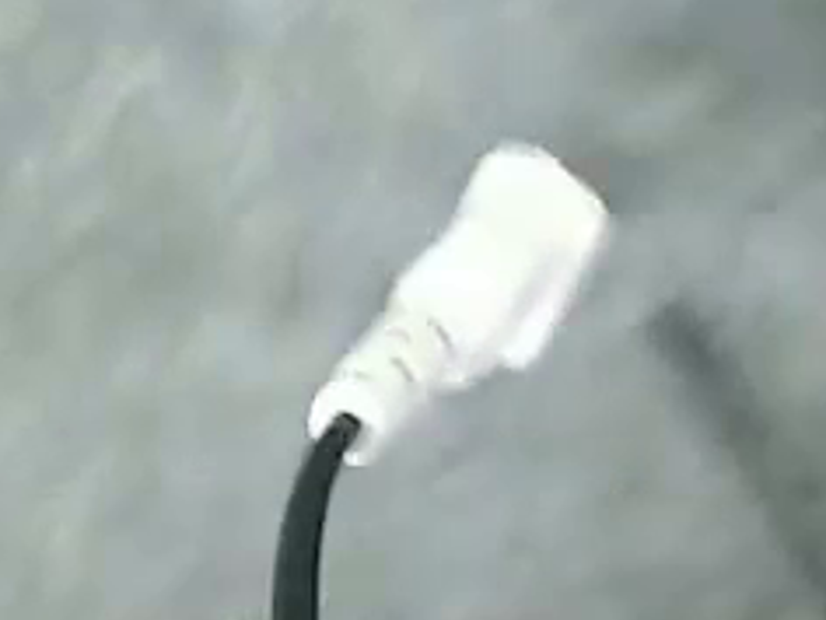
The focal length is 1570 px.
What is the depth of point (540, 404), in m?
0.21
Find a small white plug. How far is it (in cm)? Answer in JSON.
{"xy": [491, 288], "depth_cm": 19.9}
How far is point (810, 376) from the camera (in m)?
0.21
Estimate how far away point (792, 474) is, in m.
0.22
